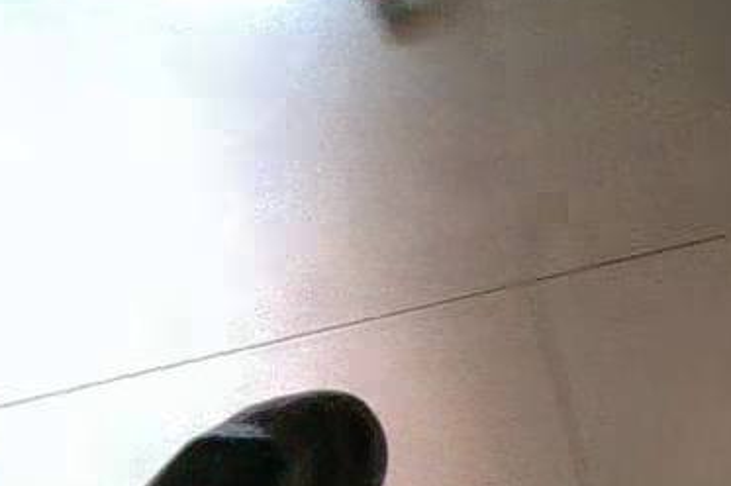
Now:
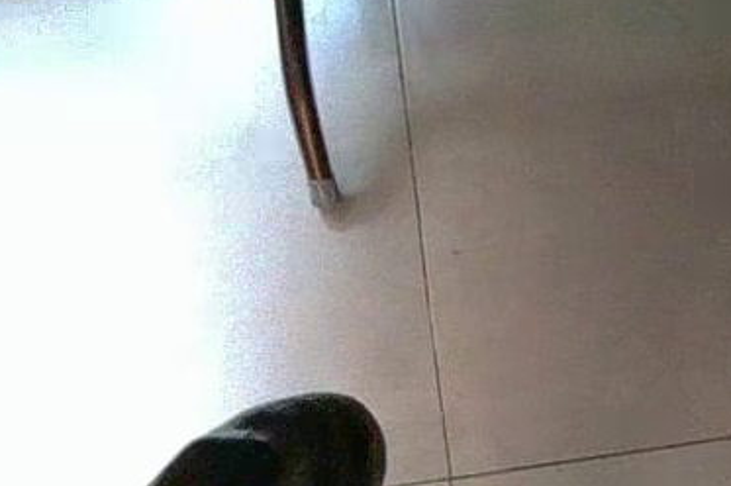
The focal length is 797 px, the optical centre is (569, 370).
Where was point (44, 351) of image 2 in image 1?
[126, 190]
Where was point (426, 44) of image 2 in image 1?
out of view
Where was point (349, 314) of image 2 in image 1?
[425, 126]
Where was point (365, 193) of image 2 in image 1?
[430, 3]
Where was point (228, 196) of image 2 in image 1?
[292, 20]
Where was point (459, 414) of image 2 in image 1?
[544, 214]
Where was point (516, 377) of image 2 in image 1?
[598, 172]
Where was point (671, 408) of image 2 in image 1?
out of view
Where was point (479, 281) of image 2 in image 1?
[553, 80]
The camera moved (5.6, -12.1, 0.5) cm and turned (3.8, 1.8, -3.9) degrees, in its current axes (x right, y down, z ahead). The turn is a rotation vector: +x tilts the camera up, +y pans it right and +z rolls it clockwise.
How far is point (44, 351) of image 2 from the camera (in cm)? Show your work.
In image 1: (126, 190)
Lens distortion: small
Without the rotation = (126, 190) rotated by (-3.8, -1.8, 3.9) degrees = (111, 212)
Disparity in y = 212 - 351 = -139 px
Pixels from centre = 212 - 370 = -158 px
Depth = (focal length · move down - pixels from centre · move ahead) / disparity = (797 · (-12.1) - (-158) · 0.5) / (-139) = (-9643.7 - (-79)) / (-139) = -9564.7 / (-139) = 68.8 cm
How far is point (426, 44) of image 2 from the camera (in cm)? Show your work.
In image 1: out of view, so can't triangulate
Depth ≈ 69.5 cm
